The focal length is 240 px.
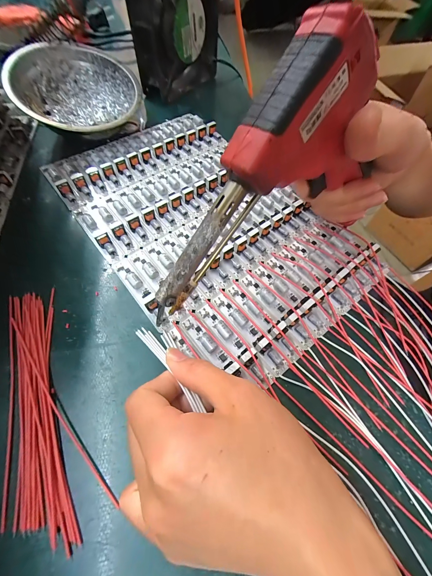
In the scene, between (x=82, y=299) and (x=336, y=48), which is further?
(x=82, y=299)

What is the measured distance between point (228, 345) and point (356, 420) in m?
0.10

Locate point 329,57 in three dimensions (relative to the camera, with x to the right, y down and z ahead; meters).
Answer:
(0.050, -0.101, 0.108)

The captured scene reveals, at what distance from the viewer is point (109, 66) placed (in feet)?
1.00

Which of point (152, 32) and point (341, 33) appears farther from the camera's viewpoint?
point (152, 32)

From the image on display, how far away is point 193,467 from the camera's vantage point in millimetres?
86

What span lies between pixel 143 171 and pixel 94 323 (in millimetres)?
170

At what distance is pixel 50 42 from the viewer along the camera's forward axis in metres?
0.29

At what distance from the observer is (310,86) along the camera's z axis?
4.38 inches

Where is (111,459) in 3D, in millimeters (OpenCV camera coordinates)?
(-62, 101, 141)

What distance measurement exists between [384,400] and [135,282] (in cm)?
19.6

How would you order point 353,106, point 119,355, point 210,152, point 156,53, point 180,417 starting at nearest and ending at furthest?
point 180,417 → point 353,106 → point 119,355 → point 210,152 → point 156,53

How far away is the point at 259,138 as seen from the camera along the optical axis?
0.12 m

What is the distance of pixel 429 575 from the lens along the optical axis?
0.402 feet

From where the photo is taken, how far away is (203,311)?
0.19 metres

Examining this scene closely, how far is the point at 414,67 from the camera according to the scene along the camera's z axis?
124.5 cm

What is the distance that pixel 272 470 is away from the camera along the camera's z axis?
0.09 metres

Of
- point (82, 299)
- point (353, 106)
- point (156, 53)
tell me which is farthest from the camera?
point (156, 53)

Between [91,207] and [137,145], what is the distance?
10.4cm

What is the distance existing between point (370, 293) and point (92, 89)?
0.40m

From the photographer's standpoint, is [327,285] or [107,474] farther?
[327,285]

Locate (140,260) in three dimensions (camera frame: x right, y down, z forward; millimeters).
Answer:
(-65, -23, 206)

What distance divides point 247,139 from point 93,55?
321 mm
